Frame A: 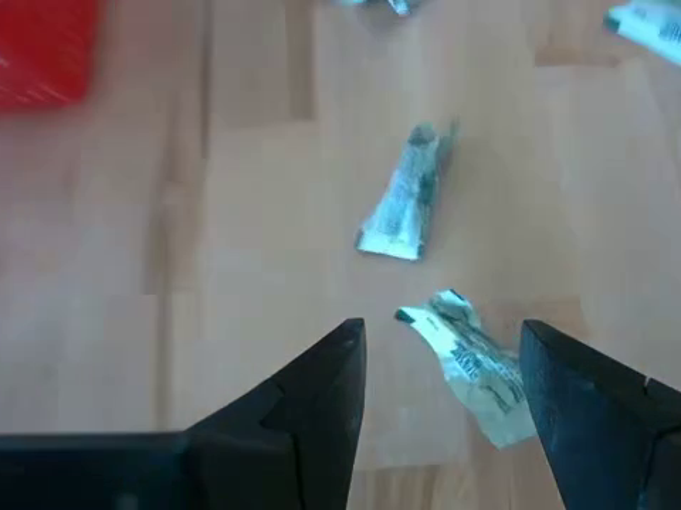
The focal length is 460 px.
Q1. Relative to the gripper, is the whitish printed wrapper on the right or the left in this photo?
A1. right

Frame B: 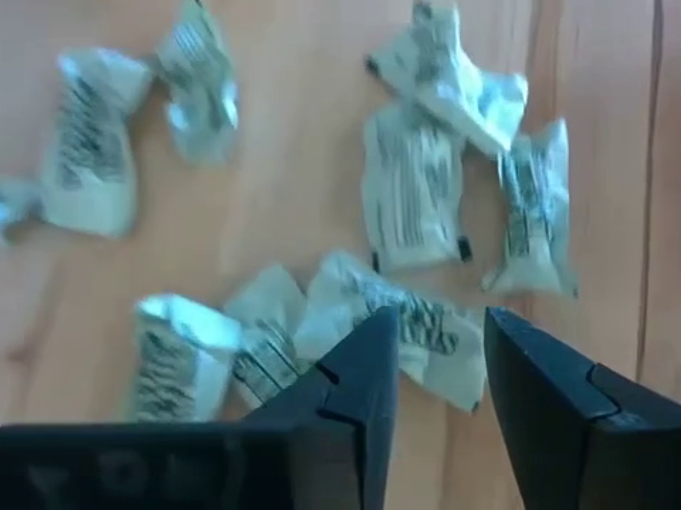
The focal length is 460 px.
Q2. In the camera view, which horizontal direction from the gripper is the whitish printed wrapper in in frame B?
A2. left

